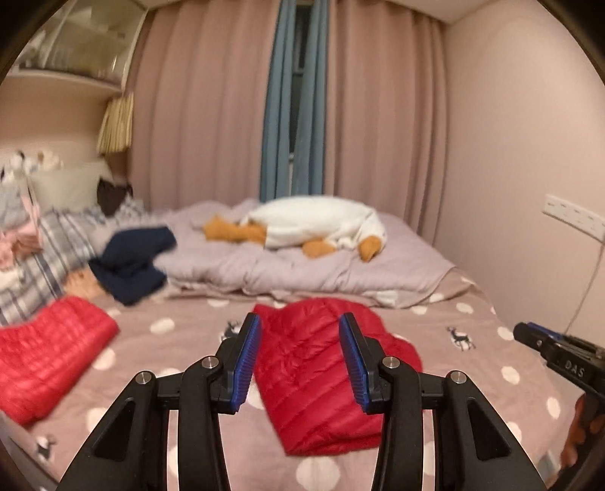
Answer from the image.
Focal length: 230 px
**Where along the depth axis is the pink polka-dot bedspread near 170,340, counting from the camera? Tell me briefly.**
Looks like 0.4 metres.

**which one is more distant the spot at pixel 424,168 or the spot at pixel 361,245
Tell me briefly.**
The spot at pixel 424,168 is further away.

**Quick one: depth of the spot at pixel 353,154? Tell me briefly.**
1.4 metres, roughly.

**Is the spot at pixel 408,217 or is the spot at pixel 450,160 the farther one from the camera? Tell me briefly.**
The spot at pixel 408,217 is farther.

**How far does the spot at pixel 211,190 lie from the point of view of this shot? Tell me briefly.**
The depth is 1.5 metres.

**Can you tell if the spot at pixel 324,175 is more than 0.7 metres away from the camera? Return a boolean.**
true

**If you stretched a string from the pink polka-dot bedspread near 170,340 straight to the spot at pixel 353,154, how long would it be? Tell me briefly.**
Roughly 1.4 metres in a straight line.

